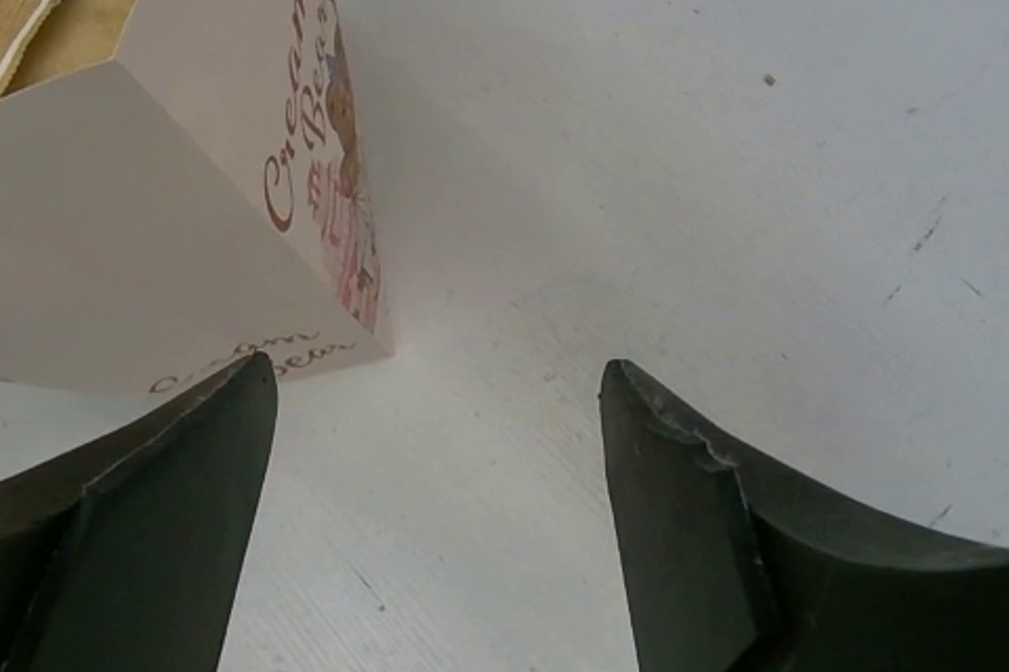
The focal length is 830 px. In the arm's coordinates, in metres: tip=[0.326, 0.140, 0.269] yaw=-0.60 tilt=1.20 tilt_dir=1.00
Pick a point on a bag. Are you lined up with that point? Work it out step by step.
Bag: at (114, 200)
Where the gripper would land if lowered straight down: (491, 488)
Offset right in the image ~ -0.080 m
Offset up in the image ~ 0.048 m
Image right, in the arm's axes = (cos(yaw), sin(yaw)) = (cos(-0.60), sin(-0.60)) = (0.825, -0.565)
Image up, in the arm's axes = (-sin(yaw), cos(yaw)) = (0.565, 0.825)
Move = offset right * image right + offset up * image up = -0.080 * (0.825, -0.565) + 0.048 * (0.565, 0.825) = (-0.039, 0.085) m
Goal = tip + move = (0.326, 0.140) + (-0.039, 0.085) = (0.287, 0.225) m
Length of the move = sqrt((-0.039)**2 + 0.085**2) = 0.094 m
Lined up (within 0.02 m)? 0.094 >= 0.02, so no
